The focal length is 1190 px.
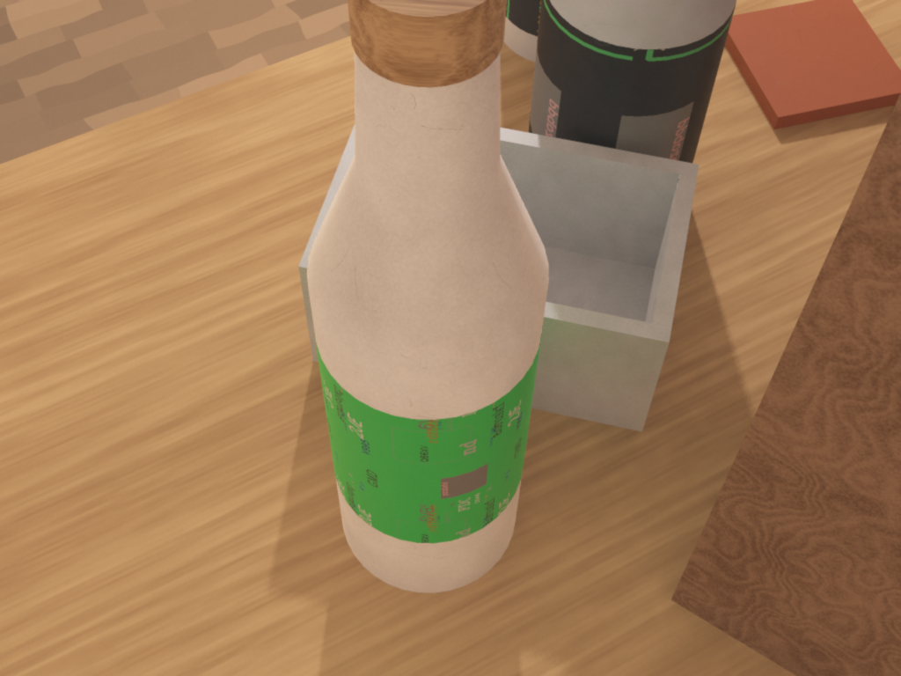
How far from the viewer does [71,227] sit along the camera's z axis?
47.6cm

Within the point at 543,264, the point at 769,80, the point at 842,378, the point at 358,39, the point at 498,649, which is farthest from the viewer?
the point at 769,80

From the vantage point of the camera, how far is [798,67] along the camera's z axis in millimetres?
522

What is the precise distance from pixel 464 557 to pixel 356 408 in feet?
0.299

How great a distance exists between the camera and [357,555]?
15.57 inches

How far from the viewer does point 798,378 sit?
10.65 inches

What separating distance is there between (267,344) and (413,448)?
0.496 feet

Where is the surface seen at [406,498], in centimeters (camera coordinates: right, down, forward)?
(-1.3, 4.5, 33.5)

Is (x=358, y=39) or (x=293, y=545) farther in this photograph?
(x=293, y=545)

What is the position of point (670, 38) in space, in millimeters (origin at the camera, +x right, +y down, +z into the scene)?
(71, -97, 385)

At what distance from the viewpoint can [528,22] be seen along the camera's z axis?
1.691ft

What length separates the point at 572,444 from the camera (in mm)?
424

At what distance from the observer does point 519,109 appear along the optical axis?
0.515 m

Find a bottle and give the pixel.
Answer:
(428, 299)

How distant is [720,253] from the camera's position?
1.551 feet

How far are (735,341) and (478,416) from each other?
0.592ft

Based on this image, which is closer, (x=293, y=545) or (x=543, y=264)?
(x=543, y=264)
